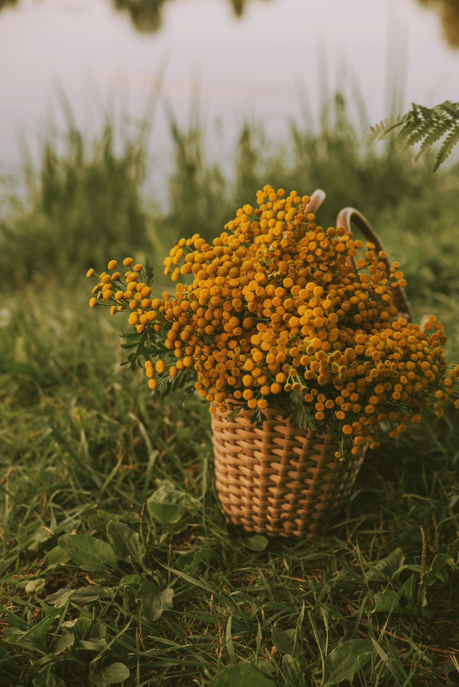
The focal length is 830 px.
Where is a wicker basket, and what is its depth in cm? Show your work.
Pixel: (286, 454)
Edges: (261, 531), (363, 218)
Span in the image = √((363 − 261)² + (531 − 218)²) = 329 px
True span ≈ 33.1 cm
Depth = focal length × true span ÷ span in the image = 830 × 33.1 ÷ 329 = 83.5 cm
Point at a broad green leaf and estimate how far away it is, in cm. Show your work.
Pixel: (88, 552)
Edges: (59, 539), (117, 564)
Span in the image = √((117 − 59)² + (564 − 539)²) = 63 px
True span ≈ 6.3 cm
Depth = focal length × true span ÷ span in the image = 830 × 6.3 ÷ 63 = 83.0 cm
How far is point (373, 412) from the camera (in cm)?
74.5
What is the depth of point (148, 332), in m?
0.76
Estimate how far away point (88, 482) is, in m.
0.96
